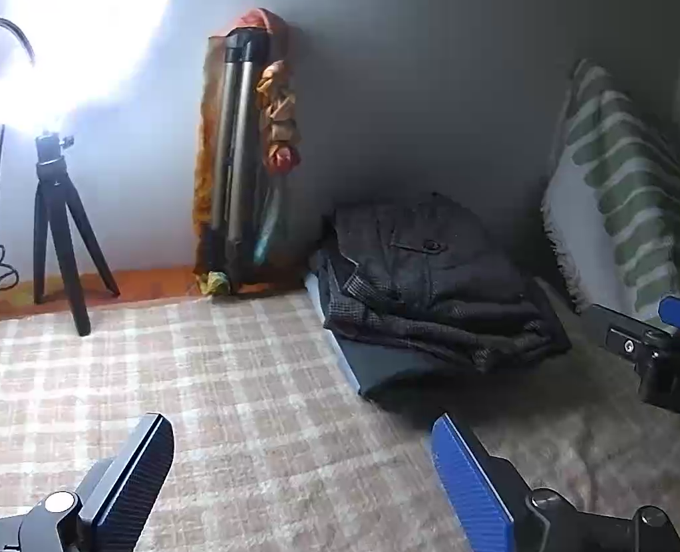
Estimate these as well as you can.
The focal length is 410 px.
Is the checked bedspread located at [111, 431] or the small tripod located at [59, 225] the nearer one?
=> The checked bedspread.
How far does the point at [246, 18] lie from the point of view of this shot? No need to be exact.
=> Roughly 351 millimeters.
So how far away from us is the point at [88, 367] in this picture? No need to be exact.
=> Roughly 322 millimeters.
Please determine whether the point at [94, 411] is closer to the camera than the point at [416, 431]. Yes or no?
=> Yes.
Between the point at [168, 215] and the point at [50, 181], which is at greater depth?
=> The point at [168, 215].
Give me the depth of the point at [134, 22]. No need to be exact.
=> Roughly 321 millimeters.
